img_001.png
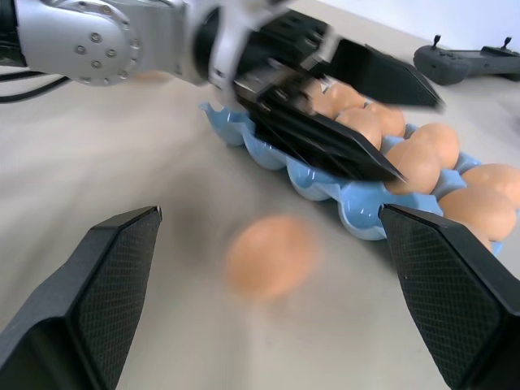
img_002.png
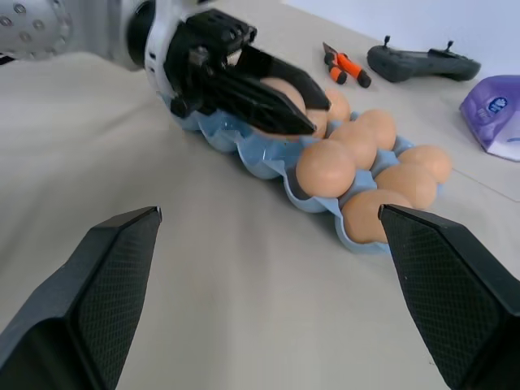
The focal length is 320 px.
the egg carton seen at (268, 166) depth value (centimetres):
23.9
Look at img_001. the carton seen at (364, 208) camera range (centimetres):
23.4
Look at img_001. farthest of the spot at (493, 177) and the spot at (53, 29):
spot at (493, 177)
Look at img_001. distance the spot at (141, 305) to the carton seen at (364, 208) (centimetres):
18.6
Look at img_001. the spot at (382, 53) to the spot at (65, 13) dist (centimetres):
17.4
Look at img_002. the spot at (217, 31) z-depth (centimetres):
20.6
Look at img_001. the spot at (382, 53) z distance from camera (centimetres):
19.2
